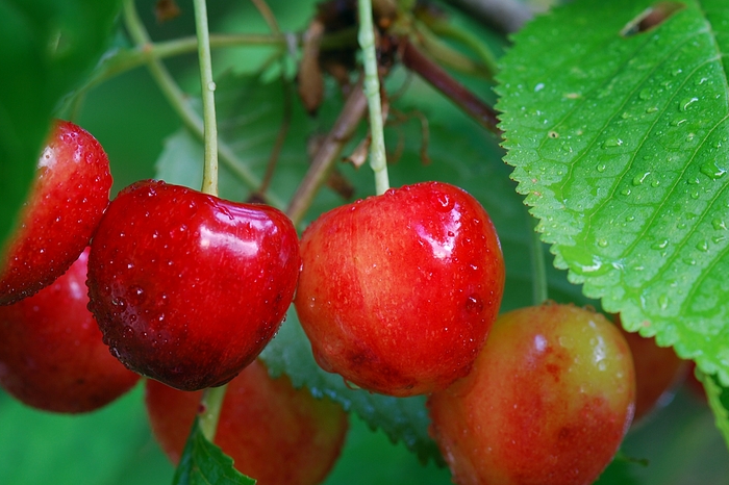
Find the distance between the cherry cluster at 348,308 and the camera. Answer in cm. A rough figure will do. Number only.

14

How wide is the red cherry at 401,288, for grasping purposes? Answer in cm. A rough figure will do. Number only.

2

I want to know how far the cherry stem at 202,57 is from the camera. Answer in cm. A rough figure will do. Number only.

14

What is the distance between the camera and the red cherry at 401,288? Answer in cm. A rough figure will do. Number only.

14

